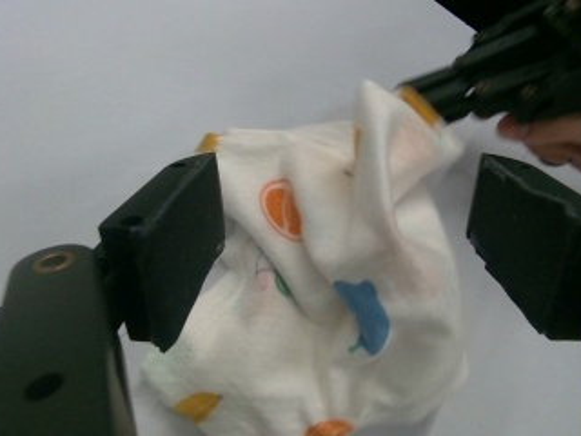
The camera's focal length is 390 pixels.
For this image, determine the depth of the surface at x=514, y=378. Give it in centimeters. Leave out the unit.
20.6
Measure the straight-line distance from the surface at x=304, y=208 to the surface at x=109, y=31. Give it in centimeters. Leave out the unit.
19.8
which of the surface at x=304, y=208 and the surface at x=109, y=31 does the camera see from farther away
surface at x=109, y=31
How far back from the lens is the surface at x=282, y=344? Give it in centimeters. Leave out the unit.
17.2
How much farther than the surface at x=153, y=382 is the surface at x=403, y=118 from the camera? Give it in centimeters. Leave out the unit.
2.6
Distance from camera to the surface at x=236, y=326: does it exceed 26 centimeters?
No
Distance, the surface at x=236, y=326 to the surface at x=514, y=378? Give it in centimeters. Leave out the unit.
15.5
